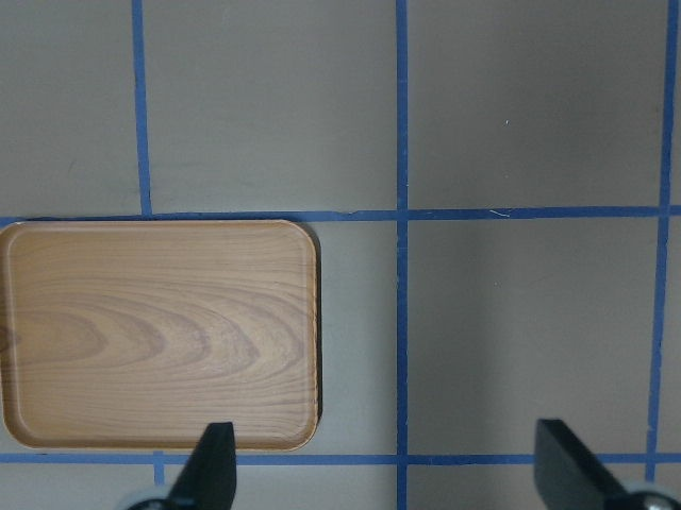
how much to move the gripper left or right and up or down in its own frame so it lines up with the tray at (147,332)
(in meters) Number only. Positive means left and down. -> (0.206, 0.052)
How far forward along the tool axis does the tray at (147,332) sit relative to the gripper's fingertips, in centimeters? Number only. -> 31.6
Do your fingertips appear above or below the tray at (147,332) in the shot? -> below
